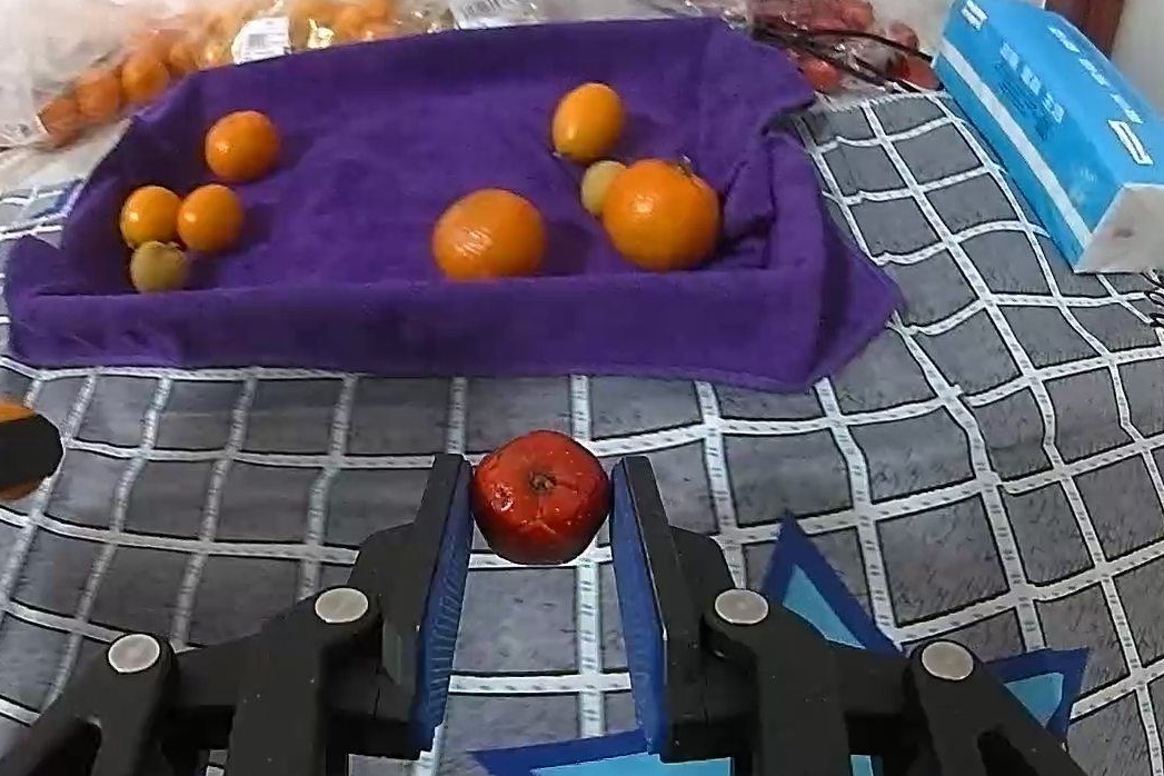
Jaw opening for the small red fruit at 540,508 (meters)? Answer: Maybe 0.023 meters.
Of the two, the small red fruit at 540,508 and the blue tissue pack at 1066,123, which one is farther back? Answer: the blue tissue pack
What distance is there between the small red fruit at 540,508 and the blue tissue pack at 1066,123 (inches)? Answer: The distance is about 11.0 inches.
